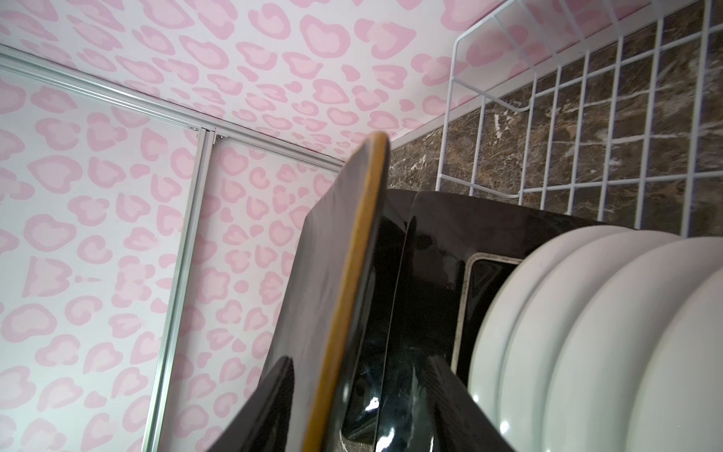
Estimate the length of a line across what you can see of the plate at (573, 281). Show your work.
Real size ≈ 13.4 cm
Edges: (502, 422), (630, 230)
Apparent size = √((630 - 502)² + (422 - 230)²) = 231 px
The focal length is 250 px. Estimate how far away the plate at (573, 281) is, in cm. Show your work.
Depth = focal length · real size / apparent size = 250 · 13.4 / 231 = 14.5 cm
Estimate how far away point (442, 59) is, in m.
0.37
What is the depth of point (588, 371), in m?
0.12
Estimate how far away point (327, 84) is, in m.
0.47
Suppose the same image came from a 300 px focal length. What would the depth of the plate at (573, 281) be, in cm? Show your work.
Depth = focal length · real size / apparent size = 300 · 13.4 / 231 = 17.4 cm
